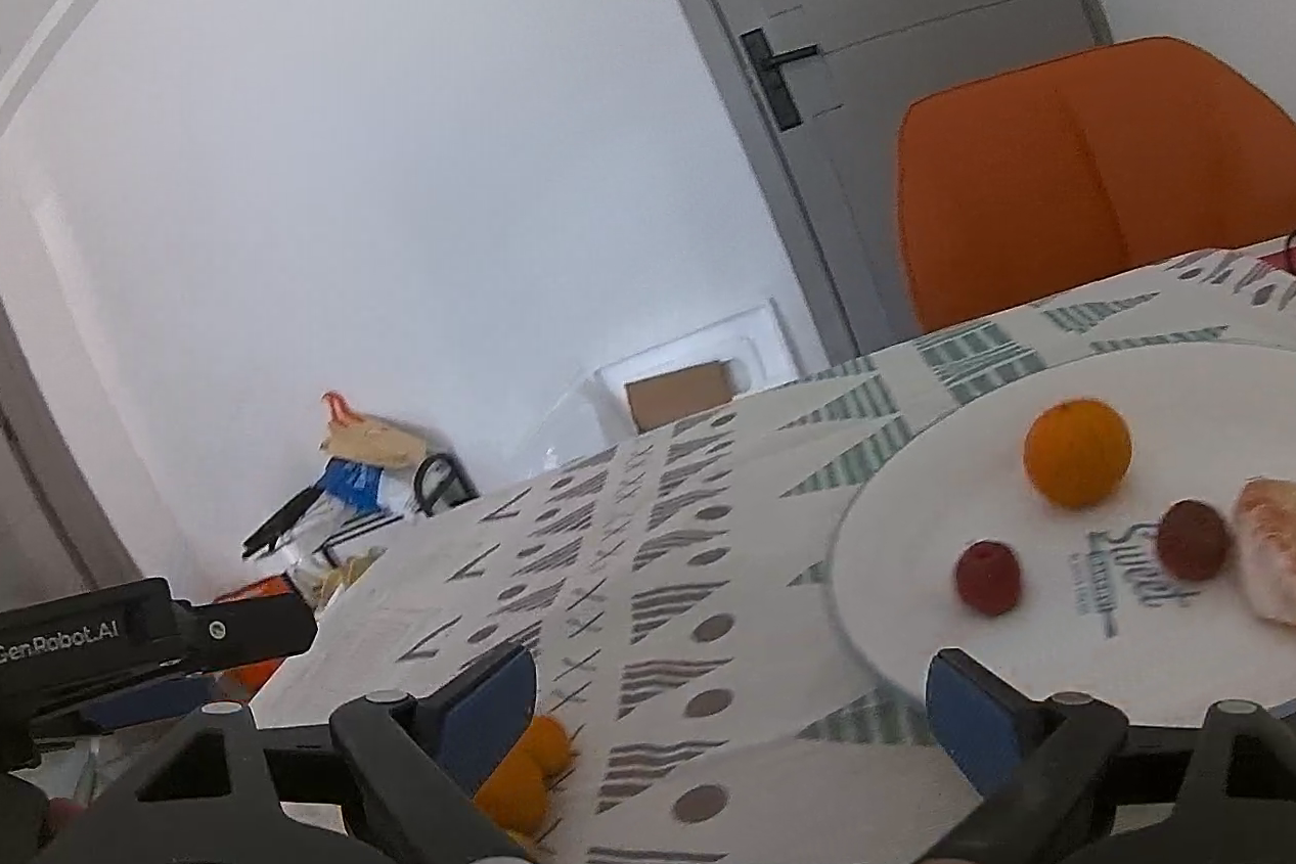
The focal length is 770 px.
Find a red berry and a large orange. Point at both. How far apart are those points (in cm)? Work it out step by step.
Red berry: at (986, 573), depth ≈ 23.7 cm
Large orange: at (1076, 452), depth ≈ 25.0 cm
Difference across the image ≈ 5.6 cm
Depth difference = 25.0 - 23.7 = 1.3 cm
Distance = sqrt(difference across the image^2 + depth difference^2) = sqrt(5.6^2 + 1.3^2) = 5.7 cm
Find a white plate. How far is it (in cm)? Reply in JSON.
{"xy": [1218, 415], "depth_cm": 24.8}
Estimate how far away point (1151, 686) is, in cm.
18.4
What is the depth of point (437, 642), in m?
0.390
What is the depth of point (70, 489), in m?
1.883
